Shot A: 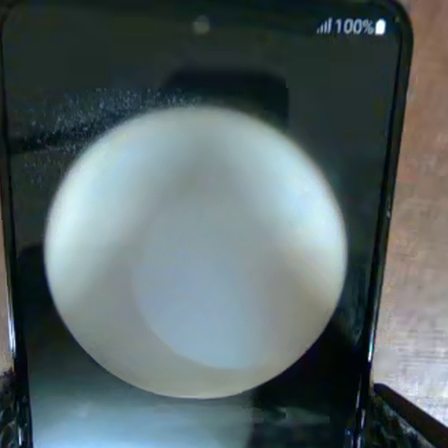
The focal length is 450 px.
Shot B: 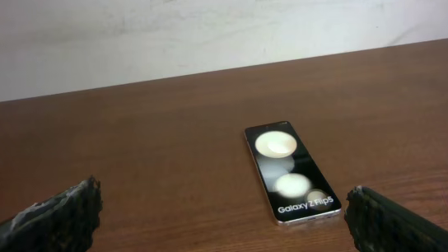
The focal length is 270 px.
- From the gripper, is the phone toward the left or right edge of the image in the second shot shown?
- right
